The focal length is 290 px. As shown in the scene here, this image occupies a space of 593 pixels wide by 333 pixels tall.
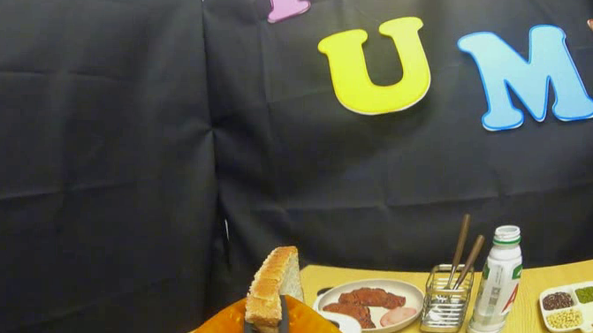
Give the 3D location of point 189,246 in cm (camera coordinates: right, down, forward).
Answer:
(-36.2, 31.3, 90.4)

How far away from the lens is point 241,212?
39.71 inches

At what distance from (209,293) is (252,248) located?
0.901 ft

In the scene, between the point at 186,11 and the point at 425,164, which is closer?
the point at 425,164

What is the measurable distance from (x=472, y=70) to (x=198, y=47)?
991 millimetres

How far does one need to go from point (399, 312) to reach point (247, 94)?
88.6 centimetres

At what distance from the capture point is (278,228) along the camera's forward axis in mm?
923

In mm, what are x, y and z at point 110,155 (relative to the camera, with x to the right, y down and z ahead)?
(-543, -44, 728)

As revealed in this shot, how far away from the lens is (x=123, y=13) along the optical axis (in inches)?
30.99

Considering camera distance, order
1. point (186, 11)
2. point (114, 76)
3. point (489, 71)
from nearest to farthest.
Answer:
point (489, 71) → point (114, 76) → point (186, 11)

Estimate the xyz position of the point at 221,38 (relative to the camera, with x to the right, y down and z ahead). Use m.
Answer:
(-0.293, -0.610, 1.056)

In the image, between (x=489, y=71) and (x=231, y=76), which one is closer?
(x=489, y=71)

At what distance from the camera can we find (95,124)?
696mm

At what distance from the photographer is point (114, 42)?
759mm

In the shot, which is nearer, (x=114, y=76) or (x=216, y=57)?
(x=114, y=76)

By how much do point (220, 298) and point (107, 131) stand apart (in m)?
0.816

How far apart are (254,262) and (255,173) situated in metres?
0.370

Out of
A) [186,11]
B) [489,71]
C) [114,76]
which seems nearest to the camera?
[489,71]

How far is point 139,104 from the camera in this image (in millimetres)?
823

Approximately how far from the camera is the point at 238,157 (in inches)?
39.94

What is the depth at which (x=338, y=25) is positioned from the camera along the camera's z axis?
0.806 metres

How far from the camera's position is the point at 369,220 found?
0.767 m

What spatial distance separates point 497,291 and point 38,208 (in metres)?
0.977
